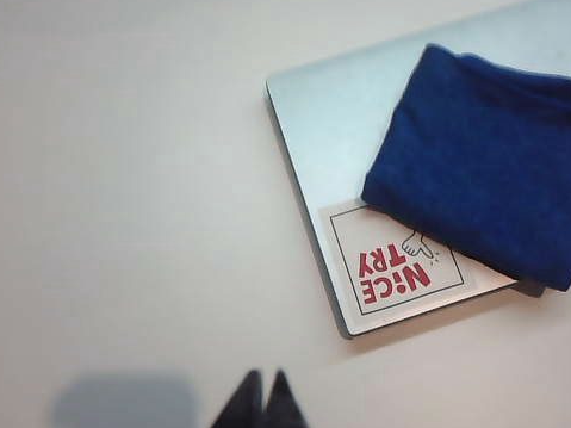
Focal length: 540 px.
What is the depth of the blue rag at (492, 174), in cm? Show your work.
True size ≈ 14.8 cm
Endpoints: (458, 250), (537, 74)
Apparent size = √((537 − 458)² + (250 − 74)²) = 193 px
Distance from the camera = focal length × true size ÷ apparent size = 540 × 14.8 ÷ 193 = 41.4 cm
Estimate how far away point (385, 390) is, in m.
0.37
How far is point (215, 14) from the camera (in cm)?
51.5
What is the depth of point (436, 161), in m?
0.40
